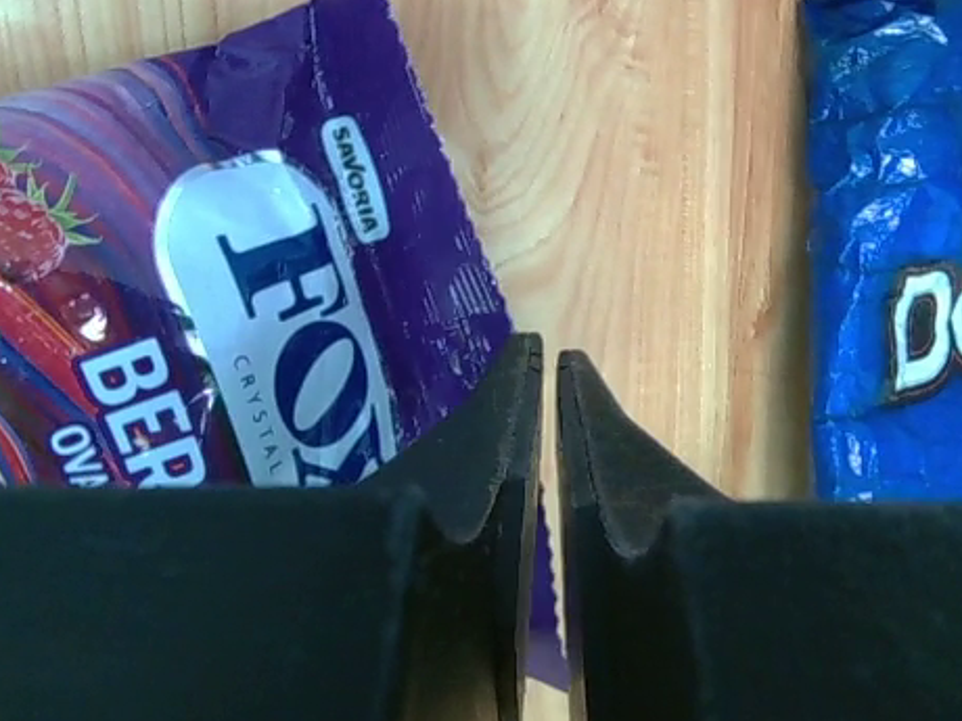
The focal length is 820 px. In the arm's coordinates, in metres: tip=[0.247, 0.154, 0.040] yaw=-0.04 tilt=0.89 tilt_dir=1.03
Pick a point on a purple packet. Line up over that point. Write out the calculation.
Purple packet: pixel (191, 266)
Spot straight below the gripper: (472, 330)
Gap right in the picture ~ -0.059 m
Gap up in the picture ~ 0.020 m
Picture right, in the arm's axes = (cos(yaw), sin(yaw)) = (cos(-0.04), sin(-0.04)) = (0.999, -0.040)
Picture up, in the arm's axes = (-sin(yaw), cos(yaw)) = (0.040, 0.999)
Move = gap right * picture right + gap up * picture up = -0.059 * (0.999, -0.040) + 0.020 * (0.040, 0.999) = (-0.058, 0.022) m
Goal = tip + move = (0.247, 0.154) + (-0.058, 0.022) = (0.189, 0.176) m
Length of the move = sqrt((-0.058)**2 + 0.022**2) = 0.062 m
Lined up to begin with (within 0.02 m)? 0.062 >= 0.02, so no
